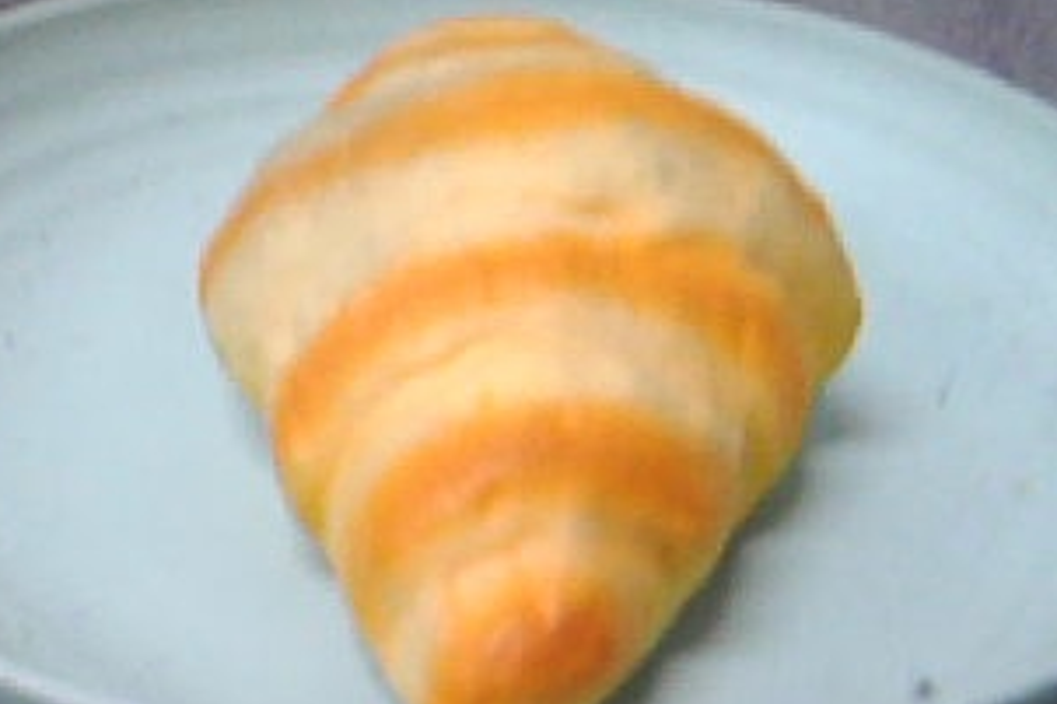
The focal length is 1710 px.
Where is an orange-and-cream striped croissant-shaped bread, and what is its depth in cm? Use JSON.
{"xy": [530, 306], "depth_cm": 19.2}
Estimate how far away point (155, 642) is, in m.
0.199
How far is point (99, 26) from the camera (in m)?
0.286
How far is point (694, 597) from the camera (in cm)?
21.1
